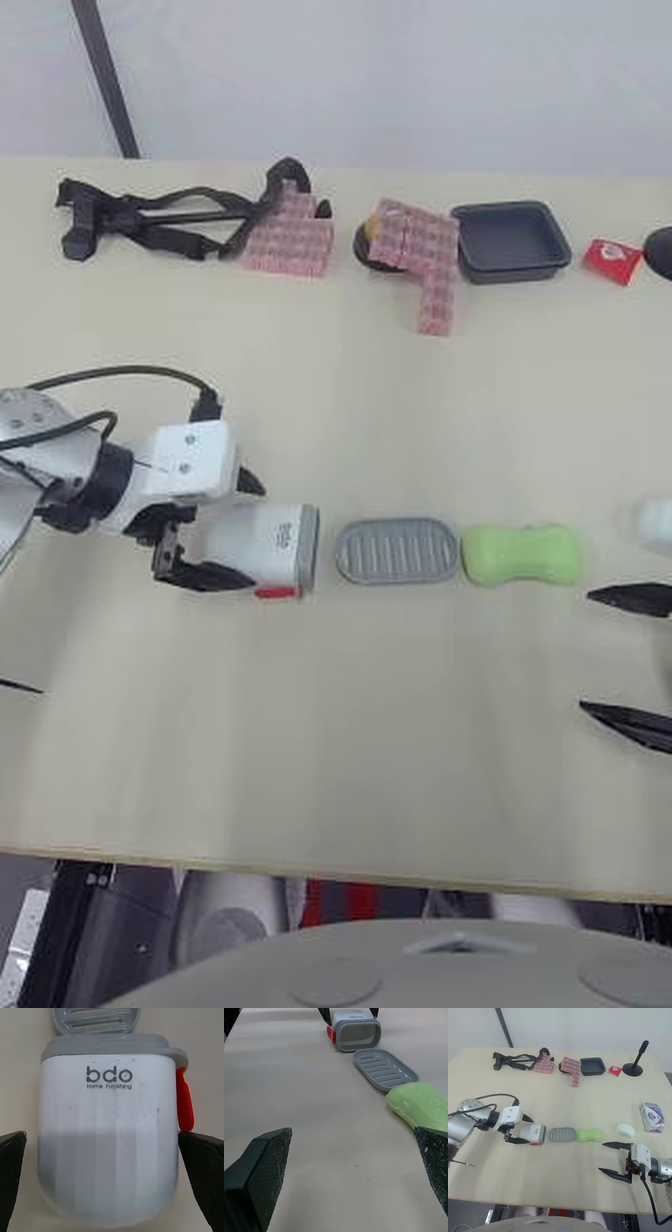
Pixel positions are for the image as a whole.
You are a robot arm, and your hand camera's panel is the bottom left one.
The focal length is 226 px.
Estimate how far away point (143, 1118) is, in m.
0.09
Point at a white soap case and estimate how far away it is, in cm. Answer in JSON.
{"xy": [108, 1149], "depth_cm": 8.7}
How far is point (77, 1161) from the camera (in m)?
0.09
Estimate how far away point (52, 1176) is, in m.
0.09
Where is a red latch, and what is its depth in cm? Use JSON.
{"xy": [184, 1107], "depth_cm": 10.5}
